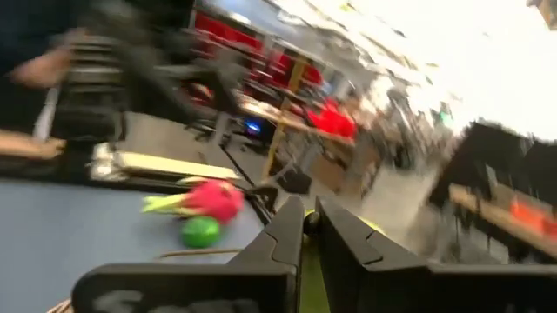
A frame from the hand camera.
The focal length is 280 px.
**I need to know which of pixel (10, 218) and pixel (483, 134) is farther from the camera.**
pixel (483, 134)

**I want to know how far pixel (184, 207) is from the camera. (Unit: cm) No need to be exact.**
approximately 48 centimeters

**Along the optical axis, what's the offset from pixel (43, 289) to pixel (479, 97)? (Unit: cm) No need to be exact.**
approximately 373 centimeters

